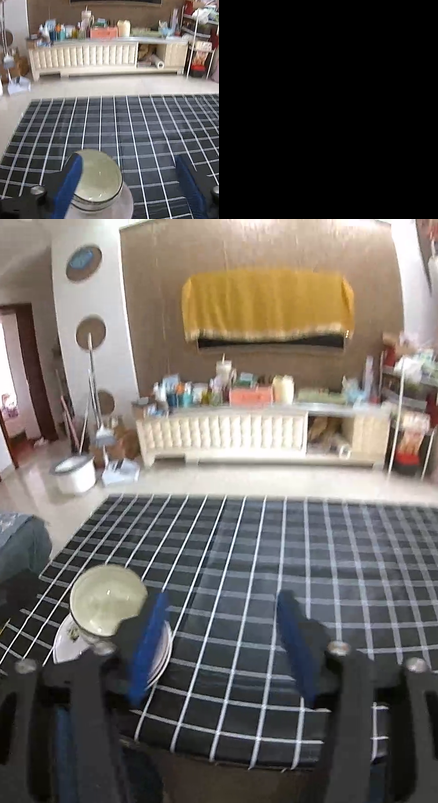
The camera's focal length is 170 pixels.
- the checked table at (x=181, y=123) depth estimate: 21.9 inches.
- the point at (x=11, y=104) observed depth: 57.1 inches.
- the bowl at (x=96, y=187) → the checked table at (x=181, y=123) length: 16.1 inches.
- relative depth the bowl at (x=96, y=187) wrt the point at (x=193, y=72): -61.8 inches.
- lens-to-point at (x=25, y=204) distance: 2.8 inches.
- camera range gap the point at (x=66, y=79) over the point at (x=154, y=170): 55.3 inches.
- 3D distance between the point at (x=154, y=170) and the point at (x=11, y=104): 58.6 inches.
